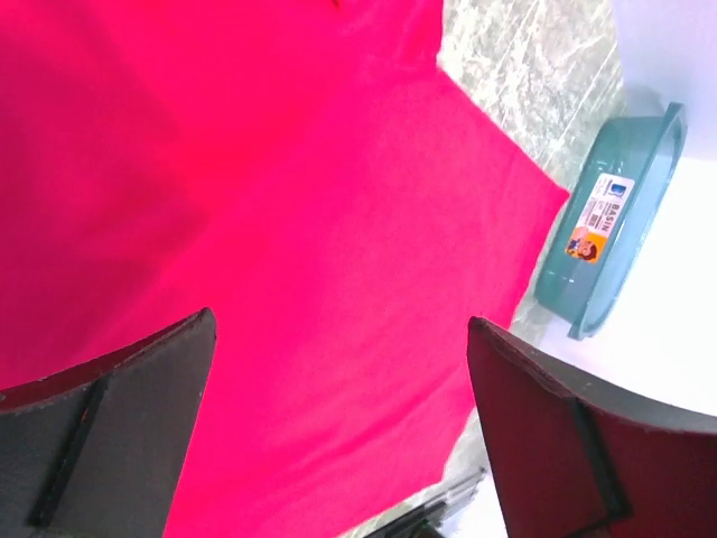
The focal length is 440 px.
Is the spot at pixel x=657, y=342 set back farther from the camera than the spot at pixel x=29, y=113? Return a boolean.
True
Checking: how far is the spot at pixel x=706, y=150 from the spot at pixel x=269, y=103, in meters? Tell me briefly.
Straight line: 0.836m.
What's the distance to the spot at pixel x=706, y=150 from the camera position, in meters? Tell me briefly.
Depth: 0.740m.
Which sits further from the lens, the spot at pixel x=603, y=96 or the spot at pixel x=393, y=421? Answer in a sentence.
The spot at pixel x=603, y=96 is deeper.
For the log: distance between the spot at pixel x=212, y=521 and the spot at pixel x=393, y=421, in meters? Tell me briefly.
Approximately 0.222m.
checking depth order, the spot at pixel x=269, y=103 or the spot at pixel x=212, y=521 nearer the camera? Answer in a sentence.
The nearer one is the spot at pixel x=269, y=103.
